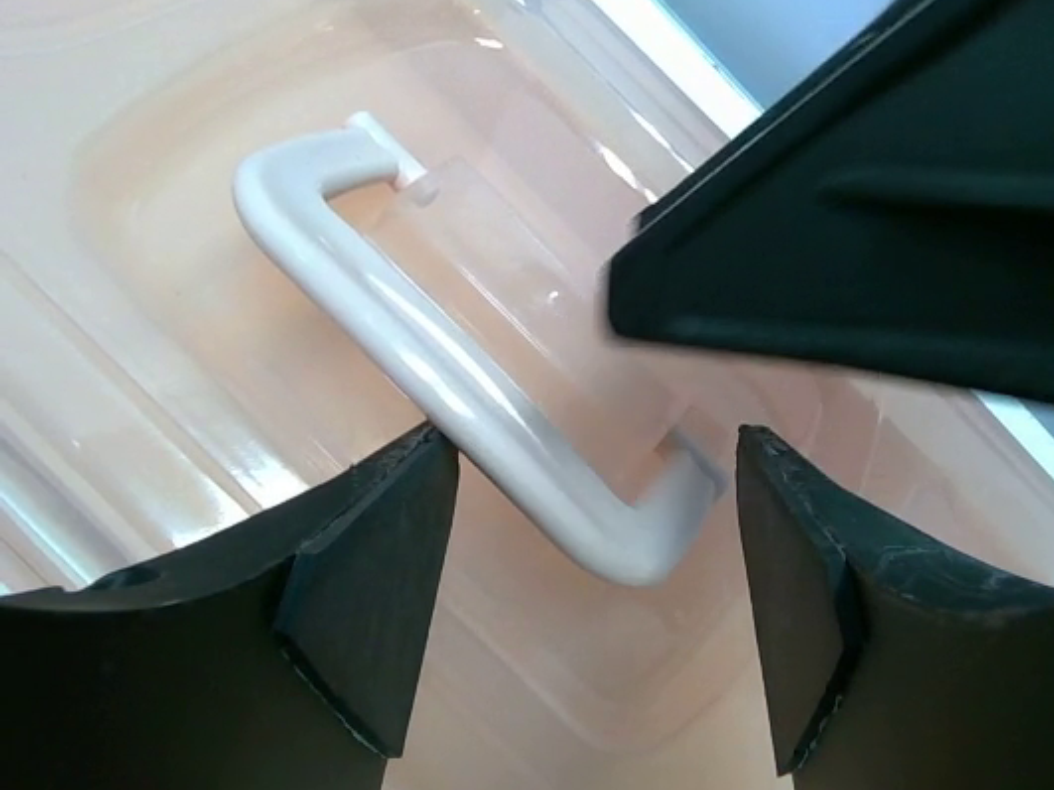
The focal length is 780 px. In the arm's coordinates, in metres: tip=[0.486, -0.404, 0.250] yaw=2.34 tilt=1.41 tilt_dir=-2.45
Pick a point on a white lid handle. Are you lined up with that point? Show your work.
White lid handle: at (628, 544)
Where the gripper would land, going straight down: (592, 442)
Offset right in the picture ≈ 0.008 m
Offset up in the picture ≈ -0.019 m
Picture right, in the arm's axes = (cos(yaw), sin(yaw)) = (cos(2.34), sin(2.34)) = (-0.696, 0.718)
Picture up, in the arm's axes = (-sin(yaw), cos(yaw)) = (-0.718, -0.696)
Move = offset right × picture right + offset up × picture up = 0.008 × (-0.696, 0.718) + (-0.019) × (-0.718, -0.696) = (0.008, 0.019) m
New position = tip + move = (0.486, -0.404) + (0.008, 0.019) = (0.494, -0.385) m
Length of the move = √(0.008² + 0.019²) = 0.021 m
Lined up (within 0.02 m)? 0.021 ≥ 0.02, so no
